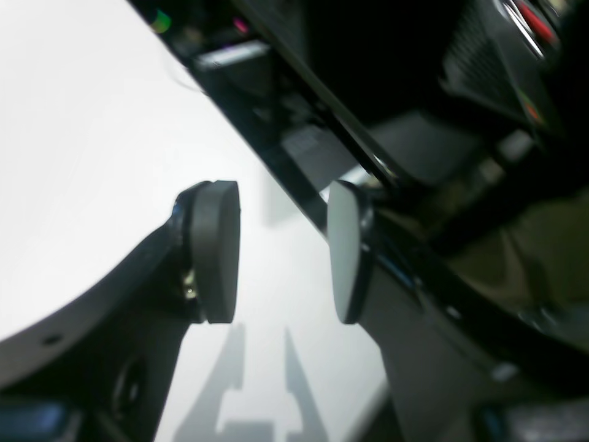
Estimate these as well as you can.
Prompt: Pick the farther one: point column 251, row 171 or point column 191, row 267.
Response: Point column 251, row 171.

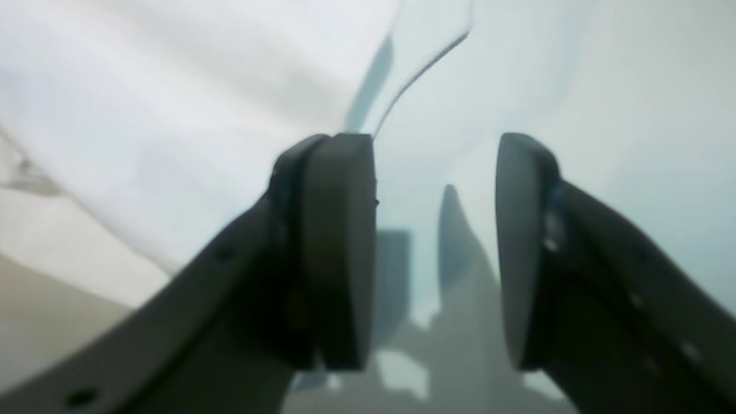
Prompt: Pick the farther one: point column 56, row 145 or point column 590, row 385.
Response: Point column 56, row 145.

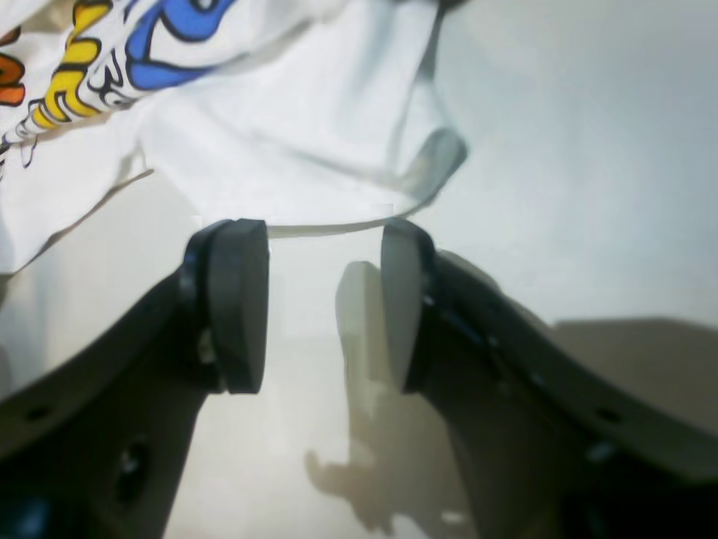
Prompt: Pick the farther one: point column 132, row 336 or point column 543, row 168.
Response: Point column 543, row 168.

